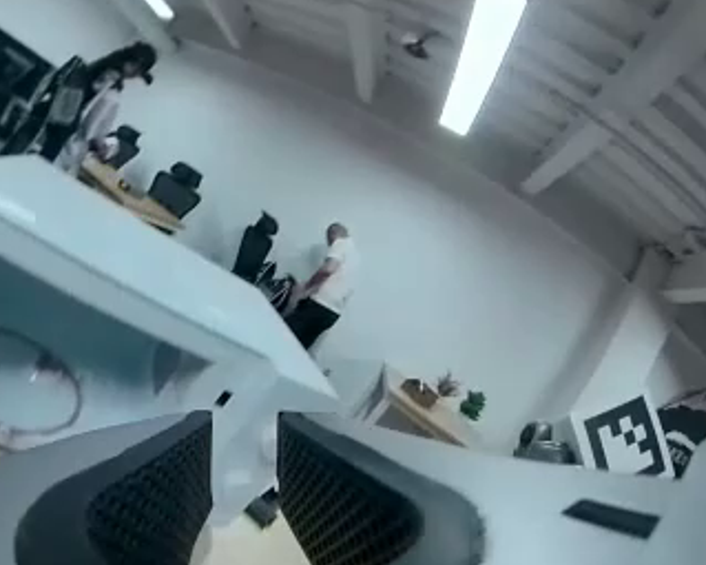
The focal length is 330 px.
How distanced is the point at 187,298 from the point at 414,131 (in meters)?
3.197

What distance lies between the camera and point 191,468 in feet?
0.294

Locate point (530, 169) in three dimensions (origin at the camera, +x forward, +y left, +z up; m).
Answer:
(2.999, -1.668, 0.985)

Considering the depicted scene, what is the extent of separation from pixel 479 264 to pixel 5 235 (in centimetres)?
317.2

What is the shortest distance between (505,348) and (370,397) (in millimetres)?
1247

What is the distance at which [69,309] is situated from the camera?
15.60 inches

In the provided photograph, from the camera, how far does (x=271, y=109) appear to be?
3.166 meters

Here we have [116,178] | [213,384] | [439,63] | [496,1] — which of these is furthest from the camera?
[439,63]

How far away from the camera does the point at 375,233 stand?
3075 millimetres

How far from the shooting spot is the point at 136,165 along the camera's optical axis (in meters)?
3.216

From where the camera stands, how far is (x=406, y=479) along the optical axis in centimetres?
7.4

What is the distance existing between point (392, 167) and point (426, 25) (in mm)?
1252

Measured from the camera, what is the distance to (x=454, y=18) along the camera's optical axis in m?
1.974

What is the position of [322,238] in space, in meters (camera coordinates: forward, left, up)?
(3.097, 0.277, 0.409)

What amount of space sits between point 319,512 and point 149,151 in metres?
4.203

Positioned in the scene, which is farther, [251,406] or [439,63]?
[439,63]

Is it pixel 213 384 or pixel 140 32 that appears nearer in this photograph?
pixel 213 384

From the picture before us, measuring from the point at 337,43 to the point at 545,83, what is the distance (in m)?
1.902

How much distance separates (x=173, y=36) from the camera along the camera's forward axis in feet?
10.665

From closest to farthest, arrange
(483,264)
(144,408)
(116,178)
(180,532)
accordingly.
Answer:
(180,532) < (144,408) < (116,178) < (483,264)

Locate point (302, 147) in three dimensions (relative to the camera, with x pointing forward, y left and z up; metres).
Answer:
(3.132, 0.457, 1.334)

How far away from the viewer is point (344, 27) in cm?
256.2

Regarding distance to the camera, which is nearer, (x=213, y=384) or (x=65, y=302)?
(x=213, y=384)
